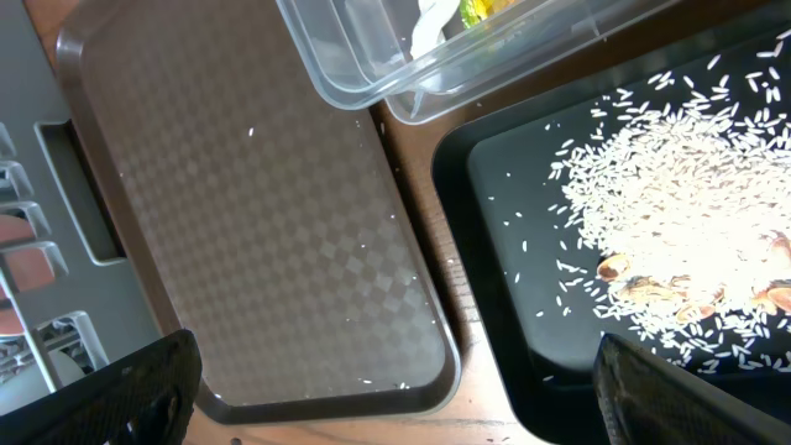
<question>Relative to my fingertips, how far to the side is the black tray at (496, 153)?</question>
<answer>6.1 cm right</answer>
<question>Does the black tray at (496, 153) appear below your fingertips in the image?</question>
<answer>No</answer>
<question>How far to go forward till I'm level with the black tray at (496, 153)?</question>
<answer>Around 16.1 cm</answer>
